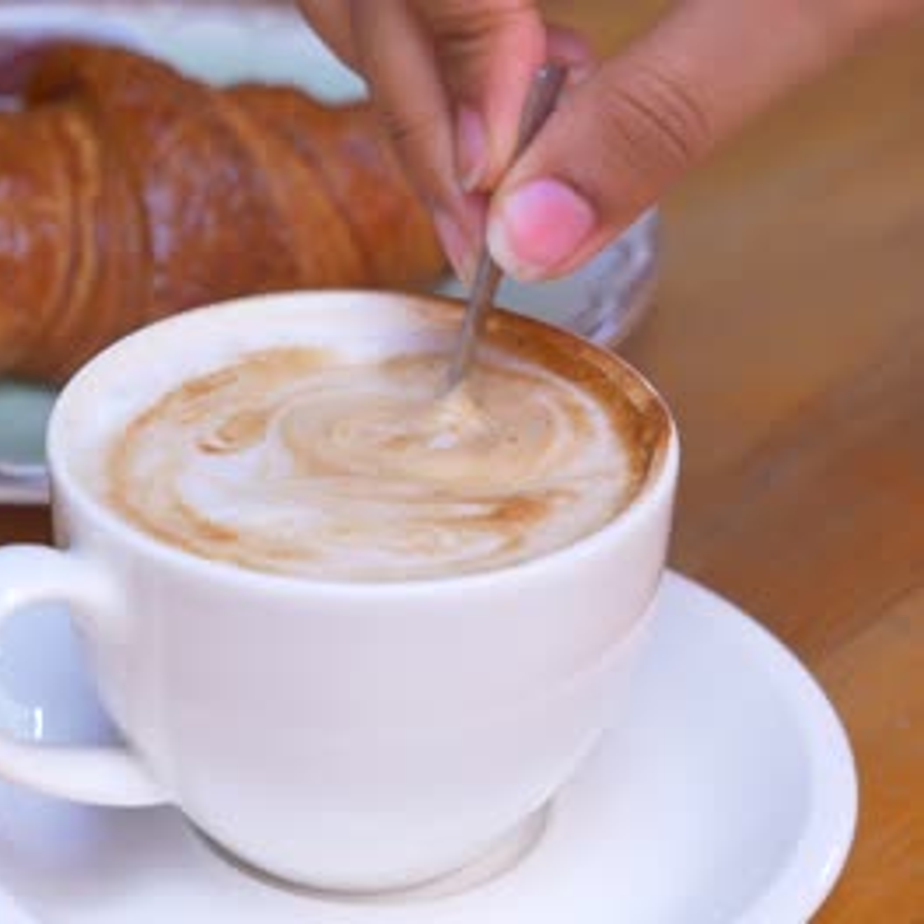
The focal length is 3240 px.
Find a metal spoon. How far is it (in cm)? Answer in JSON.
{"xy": [488, 264], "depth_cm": 51.4}
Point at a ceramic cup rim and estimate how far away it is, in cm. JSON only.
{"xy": [334, 586], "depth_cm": 44.2}
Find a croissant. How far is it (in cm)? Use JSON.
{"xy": [57, 229], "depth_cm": 69.8}
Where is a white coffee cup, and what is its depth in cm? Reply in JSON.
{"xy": [306, 656], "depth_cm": 44.7}
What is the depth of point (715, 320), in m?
0.673
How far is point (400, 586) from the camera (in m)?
0.442
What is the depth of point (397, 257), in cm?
72.1
